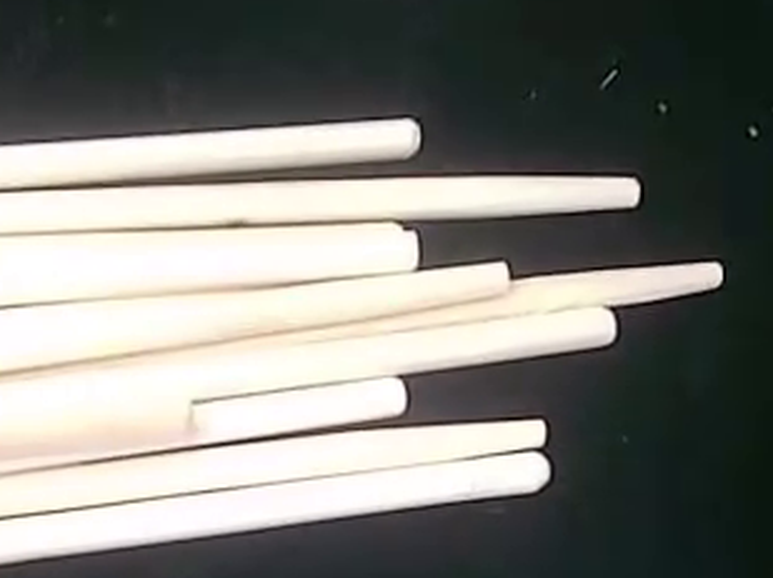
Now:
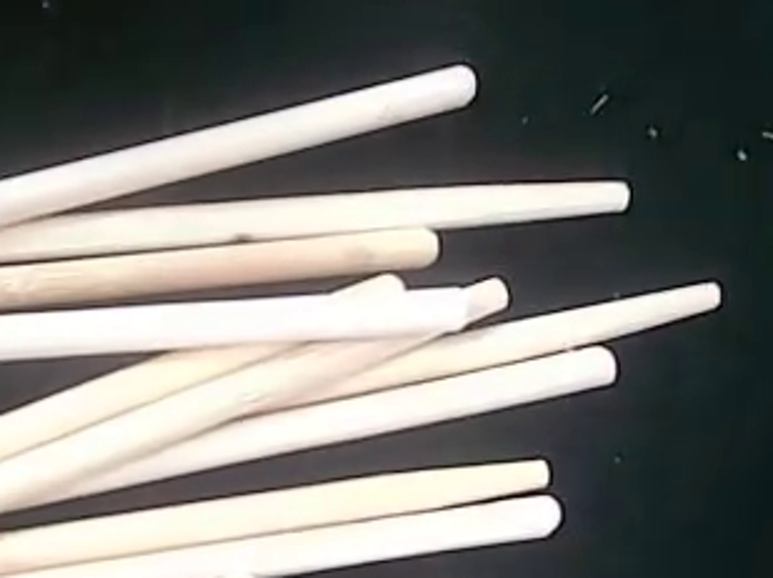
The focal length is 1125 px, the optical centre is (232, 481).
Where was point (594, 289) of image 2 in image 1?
[595, 258]
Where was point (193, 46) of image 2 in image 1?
[195, 19]
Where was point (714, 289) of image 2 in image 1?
[717, 268]
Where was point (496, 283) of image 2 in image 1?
[496, 264]
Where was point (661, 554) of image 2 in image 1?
[667, 534]
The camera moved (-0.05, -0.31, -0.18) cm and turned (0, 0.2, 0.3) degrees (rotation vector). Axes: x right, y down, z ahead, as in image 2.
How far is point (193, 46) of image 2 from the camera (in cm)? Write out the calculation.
In image 1: (195, 19)
Lens distortion: small
Without the rotation = (195, 19) rotated by (0, -0.2, -0.3) degrees = (189, 19)
Parallax in y = 19 − 46 = -27 px
Pixels from centre = 19 − 481 = -462 px
Depth = (focal length × move down − pixels from centre × move ahead) / parallax = (1125 × (-0.31) − (-462) × (-0.18)) / (-27) = (-348.75 − 83.16) / (-27) = -431.91 / (-27) = 16.0 cm
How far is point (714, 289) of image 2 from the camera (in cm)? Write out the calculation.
In image 1: (717, 268)
Lens distortion: small
Without the rotation = (717, 268) rotated by (0, -0.2, -0.3) degrees = (711, 266)
Parallax in y = 266 − 289 = -23 px
Pixels from centre = 266 − 481 = -215 px
Depth = (focal length × move down − pixels from centre × move ahead) / parallax = (1125 × (-0.31) − (-215) × (-0.18)) / (-23) = (-348.75 − 38.7) / (-23) = -387.45 / (-23) = 16.8 cm
